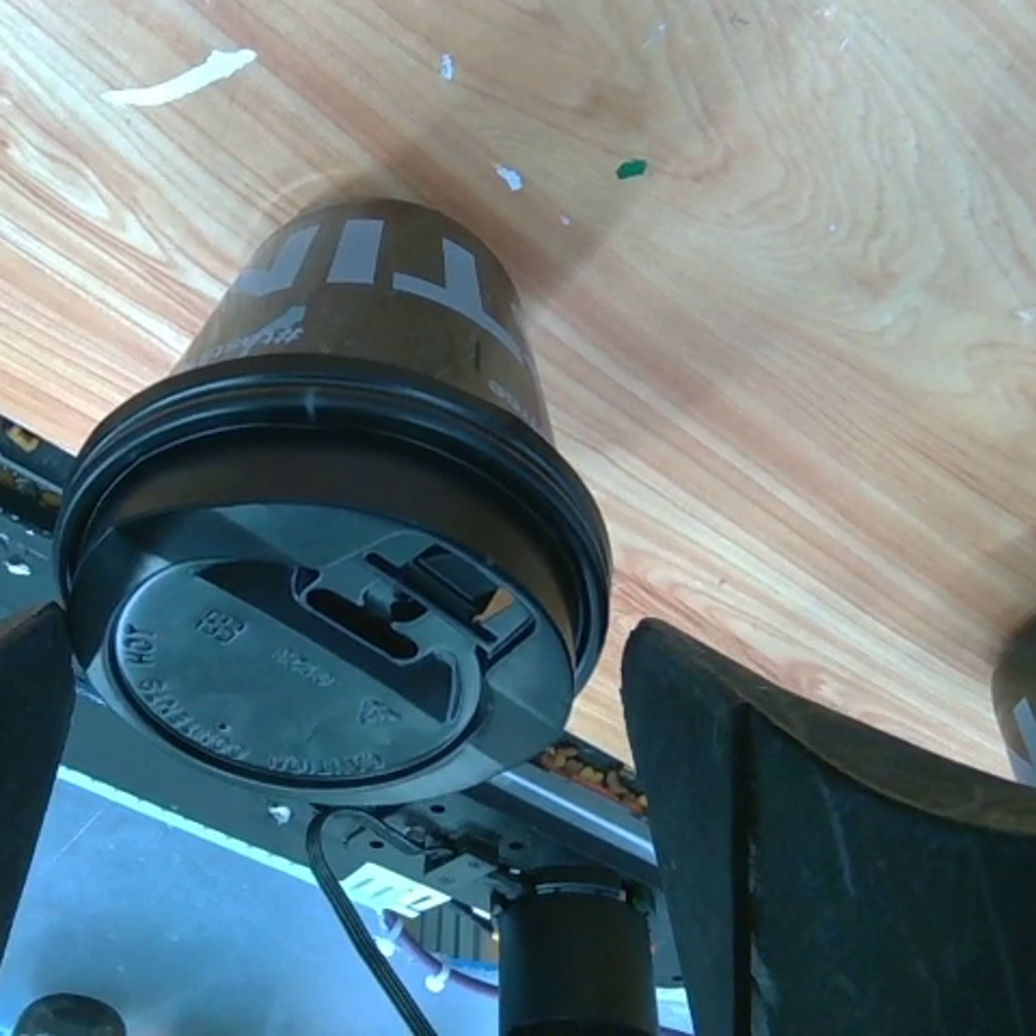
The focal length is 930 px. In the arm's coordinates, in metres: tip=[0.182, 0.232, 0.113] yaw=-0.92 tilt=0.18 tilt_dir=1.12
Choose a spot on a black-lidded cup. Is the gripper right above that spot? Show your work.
Black-lidded cup: at (335, 570)
Spot straight below the gripper: (344, 624)
Offset right in the image ≈ 0.001 m
Offset up in the image ≈ 0.024 m
Image right, in the arm's axes = (cos(yaw), sin(yaw)) = (cos(-0.92), sin(-0.92)) = (0.606, -0.796)
Image up, in the arm's axes = (-sin(yaw), cos(yaw)) = (0.796, 0.606)
Move = offset right * image right + offset up * image up = 0.001 * (0.606, -0.796) + 0.024 * (0.796, 0.606) = (0.020, 0.014) m
Target = tip + move = (0.182, 0.232) + (0.020, 0.014) = (0.202, 0.246) m
Length of the move = sqrt(0.020^2 + 0.014^2) = 0.024 m
Lined up (within 0.02 m)? 0.024 >= 0.02, so no
